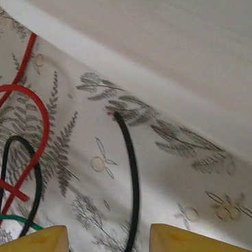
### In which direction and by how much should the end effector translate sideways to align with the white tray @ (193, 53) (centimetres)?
right 3.5

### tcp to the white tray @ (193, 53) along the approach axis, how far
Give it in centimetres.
4.2

